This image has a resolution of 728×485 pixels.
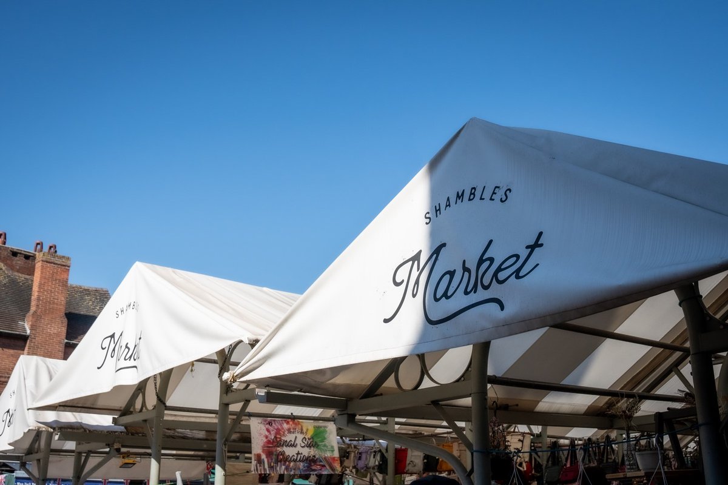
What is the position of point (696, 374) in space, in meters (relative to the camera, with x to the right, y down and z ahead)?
(1.61, 0.64, 3.21)

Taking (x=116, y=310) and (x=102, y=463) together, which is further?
(x=102, y=463)

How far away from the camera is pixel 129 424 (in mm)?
8555

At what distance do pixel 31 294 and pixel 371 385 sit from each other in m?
29.2

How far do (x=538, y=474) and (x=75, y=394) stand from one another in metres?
4.98

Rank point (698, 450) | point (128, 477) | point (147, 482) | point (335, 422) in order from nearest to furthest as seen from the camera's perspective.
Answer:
point (698, 450) < point (335, 422) < point (128, 477) < point (147, 482)

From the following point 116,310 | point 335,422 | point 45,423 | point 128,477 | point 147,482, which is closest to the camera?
point 335,422

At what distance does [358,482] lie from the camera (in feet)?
36.5

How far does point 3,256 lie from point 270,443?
29490 millimetres

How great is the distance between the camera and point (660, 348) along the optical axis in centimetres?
634

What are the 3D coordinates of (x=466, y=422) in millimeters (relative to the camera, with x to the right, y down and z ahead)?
(1186, 2082, 7668)

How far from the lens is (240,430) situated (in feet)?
32.6

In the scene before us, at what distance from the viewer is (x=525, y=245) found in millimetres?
2891

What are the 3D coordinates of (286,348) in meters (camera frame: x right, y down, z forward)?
(-0.46, 0.63, 3.95)

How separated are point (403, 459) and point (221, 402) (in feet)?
15.4

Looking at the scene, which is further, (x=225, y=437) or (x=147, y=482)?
(x=147, y=482)

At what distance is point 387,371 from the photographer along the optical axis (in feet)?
16.9

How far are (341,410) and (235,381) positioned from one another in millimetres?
1388

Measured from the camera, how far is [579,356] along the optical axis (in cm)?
595

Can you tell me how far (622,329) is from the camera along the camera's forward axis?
5801 millimetres

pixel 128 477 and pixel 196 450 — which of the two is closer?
pixel 196 450

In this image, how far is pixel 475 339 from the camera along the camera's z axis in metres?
2.88

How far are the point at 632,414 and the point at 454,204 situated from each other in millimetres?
4183
